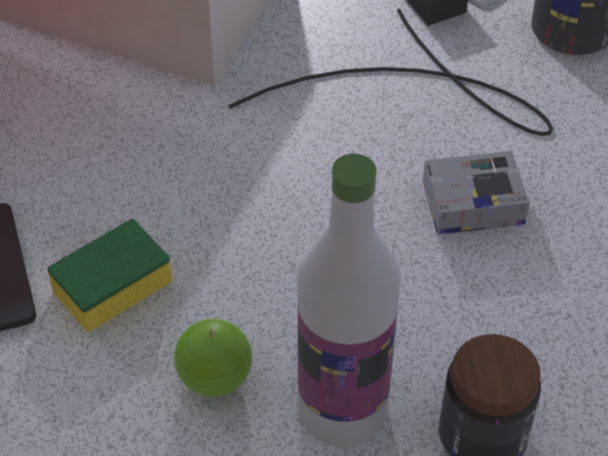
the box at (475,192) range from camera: 125 centimetres.
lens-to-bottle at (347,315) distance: 97 centimetres.
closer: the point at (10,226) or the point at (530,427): The point at (530,427).
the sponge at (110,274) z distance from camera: 118 centimetres.
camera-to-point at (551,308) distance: 120 centimetres.
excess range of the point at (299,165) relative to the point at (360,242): 37 centimetres.
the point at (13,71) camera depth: 139 centimetres.
